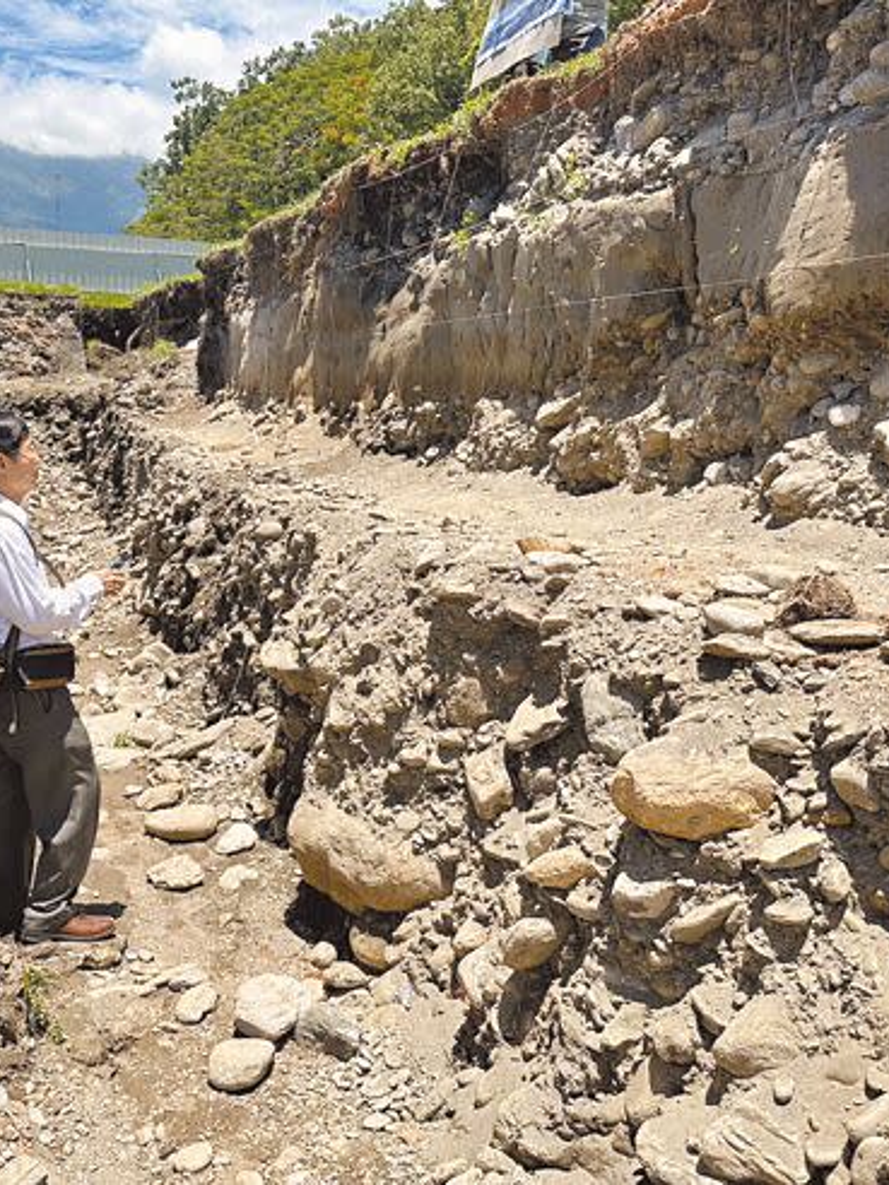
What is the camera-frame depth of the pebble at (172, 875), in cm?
509.4
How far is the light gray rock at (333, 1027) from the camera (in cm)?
378.9
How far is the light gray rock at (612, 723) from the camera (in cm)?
354.3
